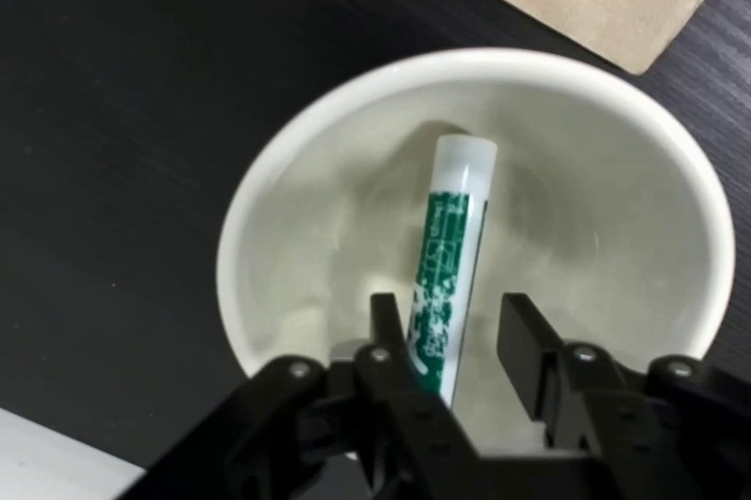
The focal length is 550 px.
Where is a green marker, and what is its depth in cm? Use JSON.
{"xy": [463, 165], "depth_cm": 15.8}
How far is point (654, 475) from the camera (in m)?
0.081
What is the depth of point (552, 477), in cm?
9.1
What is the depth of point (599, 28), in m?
0.162
